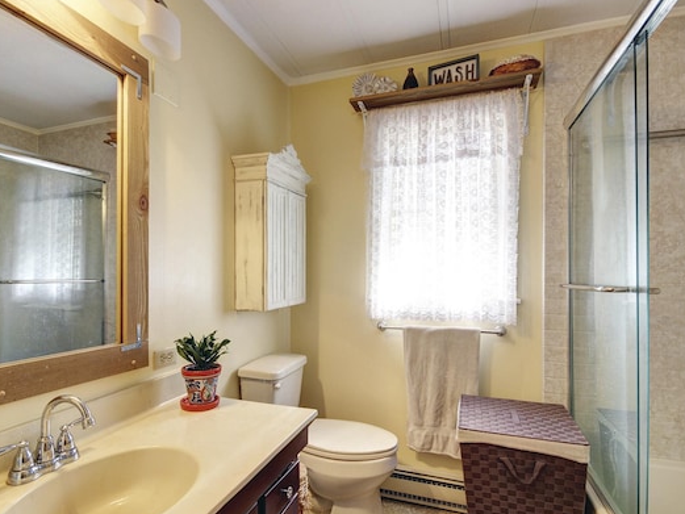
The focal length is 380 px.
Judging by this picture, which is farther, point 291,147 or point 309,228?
point 309,228

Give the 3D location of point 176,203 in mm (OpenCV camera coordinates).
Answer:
(-622, -202, 1400)

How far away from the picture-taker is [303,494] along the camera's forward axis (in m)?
1.34

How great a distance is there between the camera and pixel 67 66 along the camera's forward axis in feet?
3.37

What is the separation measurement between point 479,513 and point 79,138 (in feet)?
6.28

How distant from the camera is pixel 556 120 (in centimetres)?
193

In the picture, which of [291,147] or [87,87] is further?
[291,147]

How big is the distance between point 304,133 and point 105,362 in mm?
1689

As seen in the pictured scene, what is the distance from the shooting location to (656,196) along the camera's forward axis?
6.01 feet

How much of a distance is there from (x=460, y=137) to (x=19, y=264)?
74.1 inches

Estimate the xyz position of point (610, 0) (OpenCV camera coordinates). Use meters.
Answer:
(1.16, -1.11, 1.74)

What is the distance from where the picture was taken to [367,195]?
2.16 m

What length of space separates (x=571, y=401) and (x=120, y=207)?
6.81ft

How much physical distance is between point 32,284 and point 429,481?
199cm

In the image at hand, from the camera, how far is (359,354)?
2188 mm

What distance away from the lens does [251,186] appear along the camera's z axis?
5.69 ft

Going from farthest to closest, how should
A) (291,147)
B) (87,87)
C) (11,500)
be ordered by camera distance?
(291,147) > (87,87) > (11,500)

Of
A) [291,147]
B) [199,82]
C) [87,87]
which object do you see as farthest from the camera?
[291,147]

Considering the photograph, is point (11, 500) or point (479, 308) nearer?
point (11, 500)

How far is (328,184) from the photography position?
2.26m

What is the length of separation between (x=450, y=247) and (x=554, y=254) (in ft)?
1.58

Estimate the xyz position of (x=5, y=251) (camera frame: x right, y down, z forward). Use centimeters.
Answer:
(-80, -1, 86)

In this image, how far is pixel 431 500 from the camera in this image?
2.01 metres
